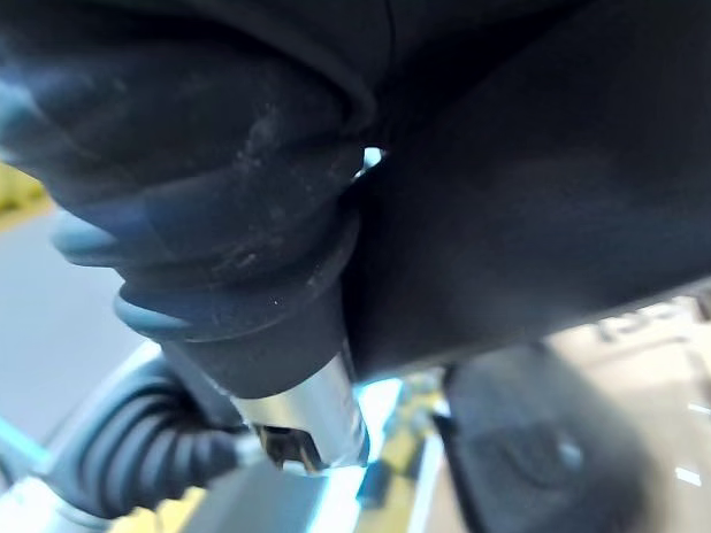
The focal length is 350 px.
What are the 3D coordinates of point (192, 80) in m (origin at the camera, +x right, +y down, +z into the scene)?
(-0.020, -0.023, 0.044)

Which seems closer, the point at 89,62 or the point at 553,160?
the point at 89,62

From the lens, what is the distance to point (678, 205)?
0.057 meters

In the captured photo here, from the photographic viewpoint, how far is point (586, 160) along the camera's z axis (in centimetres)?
6.4

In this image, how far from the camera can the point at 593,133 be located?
0.063 metres

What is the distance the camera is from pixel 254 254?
60mm

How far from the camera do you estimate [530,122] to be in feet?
0.223

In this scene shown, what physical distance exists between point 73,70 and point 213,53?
0.016m

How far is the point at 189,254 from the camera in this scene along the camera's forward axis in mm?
56

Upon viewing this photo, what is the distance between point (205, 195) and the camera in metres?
0.052

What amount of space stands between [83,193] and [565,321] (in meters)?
0.093

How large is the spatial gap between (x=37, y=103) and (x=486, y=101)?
0.236 feet

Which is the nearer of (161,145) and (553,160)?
(161,145)

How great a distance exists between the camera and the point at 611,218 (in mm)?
66

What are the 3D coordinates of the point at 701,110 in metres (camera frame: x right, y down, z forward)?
(0.050, -0.023, 0.051)

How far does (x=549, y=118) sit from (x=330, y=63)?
4.2 centimetres

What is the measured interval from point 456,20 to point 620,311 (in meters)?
0.064

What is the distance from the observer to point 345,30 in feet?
0.167

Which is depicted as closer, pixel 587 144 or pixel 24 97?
pixel 24 97

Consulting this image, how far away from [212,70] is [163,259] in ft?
0.098

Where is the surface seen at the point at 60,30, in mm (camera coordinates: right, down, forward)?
(-33, -26, 38)
